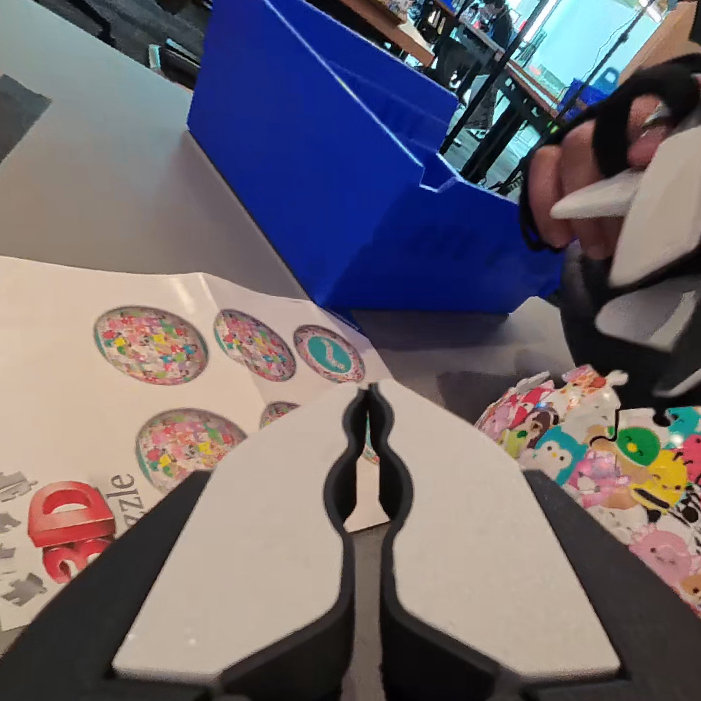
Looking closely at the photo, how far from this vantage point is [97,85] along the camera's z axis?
1.252ft

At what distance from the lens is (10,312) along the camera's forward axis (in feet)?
0.67

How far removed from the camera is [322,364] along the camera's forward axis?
28.7 centimetres

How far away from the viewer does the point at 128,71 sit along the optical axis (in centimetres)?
42.5

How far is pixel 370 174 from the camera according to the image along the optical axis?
28.7 cm

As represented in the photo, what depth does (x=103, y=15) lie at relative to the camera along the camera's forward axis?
2417 mm
